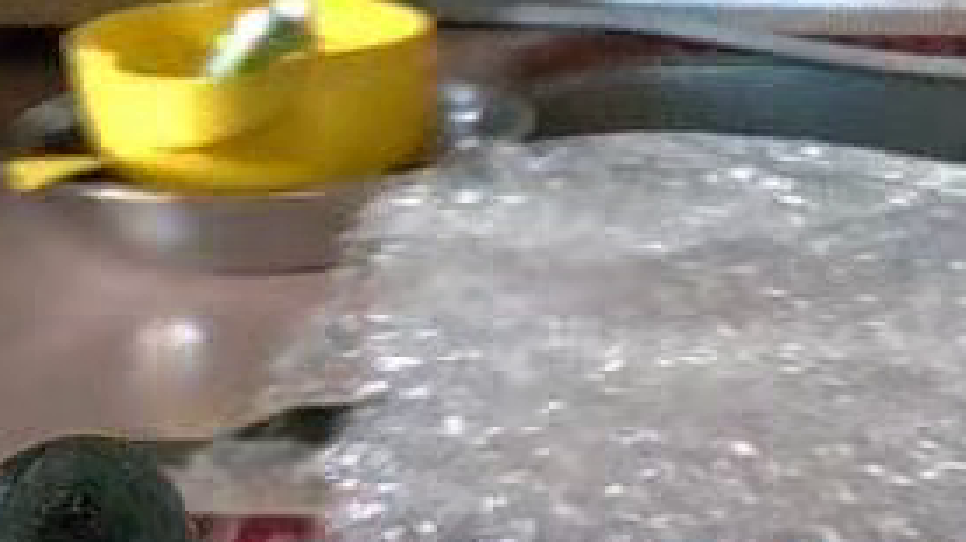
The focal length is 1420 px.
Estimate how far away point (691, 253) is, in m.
0.337
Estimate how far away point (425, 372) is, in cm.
29.8
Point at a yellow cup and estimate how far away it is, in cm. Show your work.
Location: (334, 113)
Endpoints: (84, 115), (434, 68)
Size in pixels = √((434 − 84)² + (115 − 68)²) = 353 px
Real size ≈ 10.5 cm
Distance = focal length × real size / size in pixels = 1420 × 10.5 / 353 = 42.2 cm
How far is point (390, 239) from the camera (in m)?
0.337
